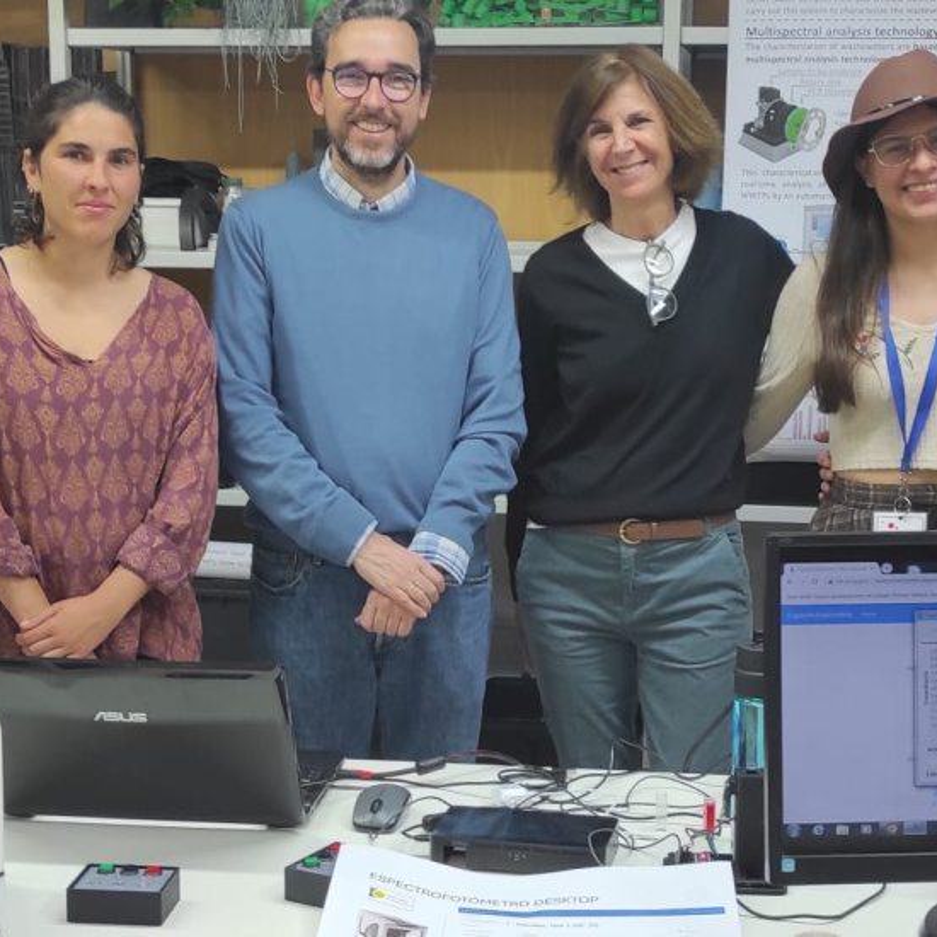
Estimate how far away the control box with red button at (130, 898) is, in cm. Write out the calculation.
Edge pixels: (65, 892), (179, 897)
True span ≈ 11.9 cm
Apparent span = √((179 - 65)² + (897 - 892)²) = 114 px
Focal length ≈ 1490 px
Depth = focal length × true span / apparent span = 1490 × 11.9 / 114 = 155.5 cm
